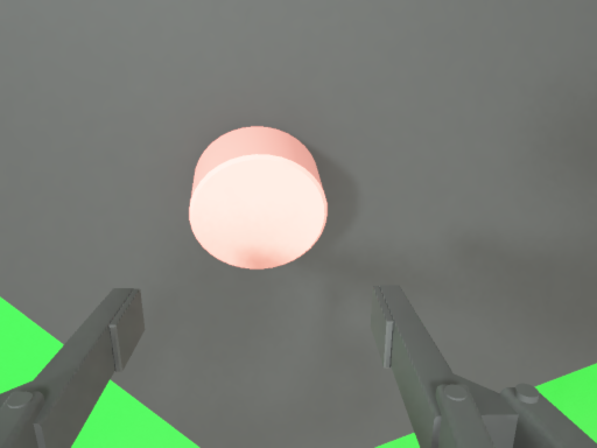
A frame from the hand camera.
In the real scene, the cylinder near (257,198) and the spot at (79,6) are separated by 0.099 meters, point to point.
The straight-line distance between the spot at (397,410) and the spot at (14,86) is 0.317 meters.
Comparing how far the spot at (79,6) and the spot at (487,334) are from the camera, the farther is the spot at (487,334).
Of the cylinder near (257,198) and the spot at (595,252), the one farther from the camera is the spot at (595,252).
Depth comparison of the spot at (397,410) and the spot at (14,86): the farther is the spot at (397,410).
